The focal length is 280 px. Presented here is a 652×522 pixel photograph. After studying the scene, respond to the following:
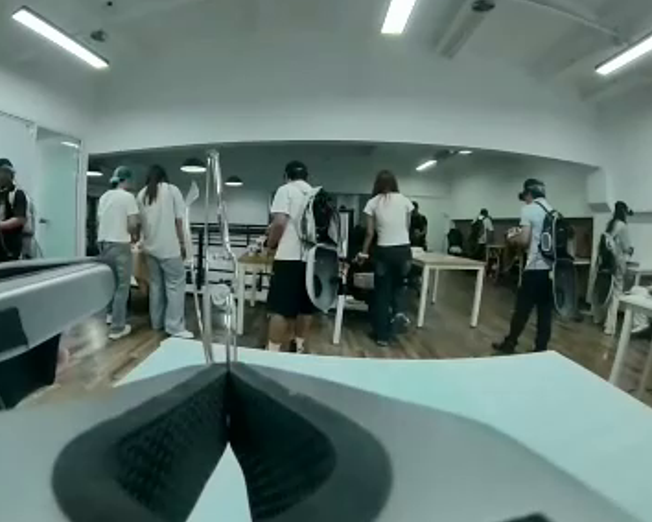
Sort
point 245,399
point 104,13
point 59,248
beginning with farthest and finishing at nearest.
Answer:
point 59,248, point 104,13, point 245,399

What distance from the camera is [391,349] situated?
2631 millimetres

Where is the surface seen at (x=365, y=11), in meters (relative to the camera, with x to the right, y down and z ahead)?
(0.661, -2.736, 2.571)

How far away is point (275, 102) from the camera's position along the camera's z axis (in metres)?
3.111

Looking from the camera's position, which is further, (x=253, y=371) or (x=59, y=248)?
(x=59, y=248)

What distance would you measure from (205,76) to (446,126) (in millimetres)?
3157

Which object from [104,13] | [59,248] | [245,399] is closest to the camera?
[245,399]

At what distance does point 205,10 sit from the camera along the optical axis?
228.1cm

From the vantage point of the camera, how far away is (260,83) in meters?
3.035

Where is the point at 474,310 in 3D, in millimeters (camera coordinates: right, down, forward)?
(1726, 578, 3291)

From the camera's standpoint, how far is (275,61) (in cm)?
296.9

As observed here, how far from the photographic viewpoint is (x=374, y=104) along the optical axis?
10.505ft

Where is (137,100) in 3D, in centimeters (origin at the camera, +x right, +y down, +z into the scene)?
(-256.2, -232.7, 293.7)

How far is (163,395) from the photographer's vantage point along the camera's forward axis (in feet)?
0.235

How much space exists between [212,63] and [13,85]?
2677 millimetres

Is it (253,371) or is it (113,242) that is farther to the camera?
(113,242)

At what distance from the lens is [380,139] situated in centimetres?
330.8

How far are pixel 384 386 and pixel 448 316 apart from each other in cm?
331.6

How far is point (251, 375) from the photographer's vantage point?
0.327 ft

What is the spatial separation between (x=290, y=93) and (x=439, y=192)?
12.811 ft

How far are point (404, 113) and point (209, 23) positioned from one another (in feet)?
8.776

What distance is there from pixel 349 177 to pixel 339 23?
302.3cm

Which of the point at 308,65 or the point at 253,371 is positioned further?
the point at 308,65
